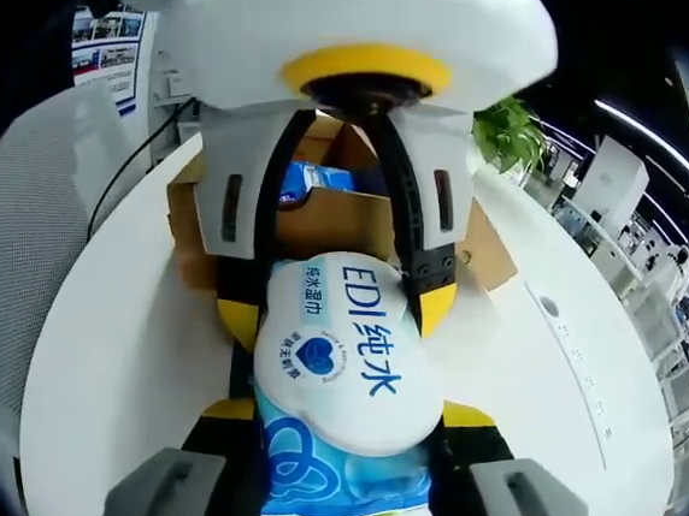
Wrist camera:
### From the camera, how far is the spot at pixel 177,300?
Roughly 16.4 cm from the viewpoint.

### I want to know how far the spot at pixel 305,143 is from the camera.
About 38.5 cm from the camera.

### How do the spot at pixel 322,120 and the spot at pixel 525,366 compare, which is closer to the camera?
Looks like the spot at pixel 525,366.

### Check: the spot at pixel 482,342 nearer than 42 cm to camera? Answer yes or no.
yes

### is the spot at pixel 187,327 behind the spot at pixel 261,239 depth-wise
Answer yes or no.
yes

